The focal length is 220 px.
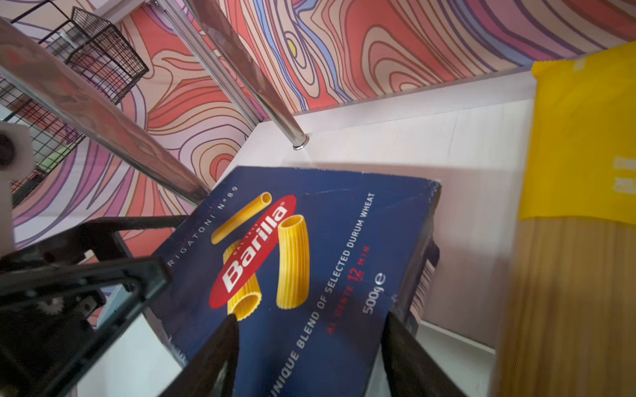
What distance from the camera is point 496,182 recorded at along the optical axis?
0.171 metres

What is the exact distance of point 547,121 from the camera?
0.157 metres

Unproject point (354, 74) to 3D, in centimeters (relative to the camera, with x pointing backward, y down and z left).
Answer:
(-46.0, -23.9, -10.1)

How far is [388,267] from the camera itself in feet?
0.328

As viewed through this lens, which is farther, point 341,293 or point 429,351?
point 429,351

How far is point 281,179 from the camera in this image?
0.642ft

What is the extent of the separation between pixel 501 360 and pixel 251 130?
75.8 centimetres

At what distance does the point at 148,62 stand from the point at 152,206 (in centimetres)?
33.3

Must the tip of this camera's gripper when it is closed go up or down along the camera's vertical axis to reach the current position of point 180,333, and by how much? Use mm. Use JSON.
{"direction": "down", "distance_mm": 24}

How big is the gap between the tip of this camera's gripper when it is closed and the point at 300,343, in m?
0.008

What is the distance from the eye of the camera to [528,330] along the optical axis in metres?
0.107

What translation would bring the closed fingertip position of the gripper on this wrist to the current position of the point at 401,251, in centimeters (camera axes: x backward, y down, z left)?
(-0.8, -2.7, -4.6)

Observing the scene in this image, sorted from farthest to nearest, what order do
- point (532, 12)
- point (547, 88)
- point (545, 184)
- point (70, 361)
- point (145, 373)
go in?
point (145, 373) > point (532, 12) > point (547, 88) > point (545, 184) > point (70, 361)

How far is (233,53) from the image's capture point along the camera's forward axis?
10.67 inches

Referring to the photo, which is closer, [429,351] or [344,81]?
[429,351]

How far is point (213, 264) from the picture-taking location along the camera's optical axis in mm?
159

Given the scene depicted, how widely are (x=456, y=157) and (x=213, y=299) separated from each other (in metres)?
0.223

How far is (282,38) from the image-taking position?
0.483m

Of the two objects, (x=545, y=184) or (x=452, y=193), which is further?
(x=452, y=193)

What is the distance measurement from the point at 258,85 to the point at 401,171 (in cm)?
20.8

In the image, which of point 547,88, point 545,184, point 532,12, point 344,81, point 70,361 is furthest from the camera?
point 344,81

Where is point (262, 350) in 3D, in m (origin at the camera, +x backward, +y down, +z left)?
(-0.101, 0.065, 0.019)

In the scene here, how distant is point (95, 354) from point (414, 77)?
0.503 meters

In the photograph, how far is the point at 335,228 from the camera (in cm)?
13.1

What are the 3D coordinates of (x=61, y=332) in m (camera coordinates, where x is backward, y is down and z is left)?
(-0.130, 0.074, 0.144)

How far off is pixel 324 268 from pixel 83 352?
0.378ft

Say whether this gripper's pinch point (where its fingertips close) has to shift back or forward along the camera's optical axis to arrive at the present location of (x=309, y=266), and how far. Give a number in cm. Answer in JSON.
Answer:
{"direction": "forward", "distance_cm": 2.6}
